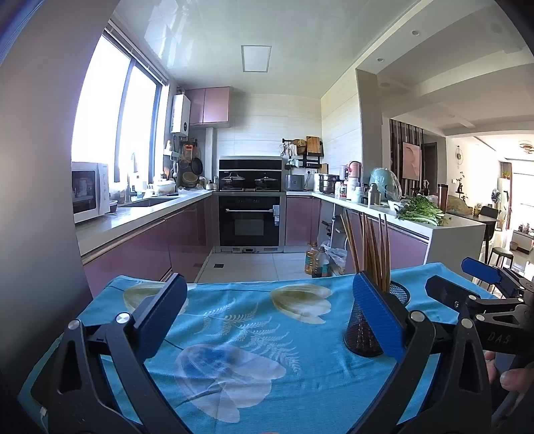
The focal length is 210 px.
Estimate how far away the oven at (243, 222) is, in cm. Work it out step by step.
True size ~ 84.6 cm
Opposite edges: (216, 222), (284, 222)
Size in pixels = 284 - 216 = 68 px
Distance from the camera = focal length * true size / size in pixels = 210 * 84.6 / 68 = 261.3 cm
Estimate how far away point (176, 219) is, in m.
1.297
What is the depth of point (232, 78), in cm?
221.3
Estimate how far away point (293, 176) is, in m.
2.607
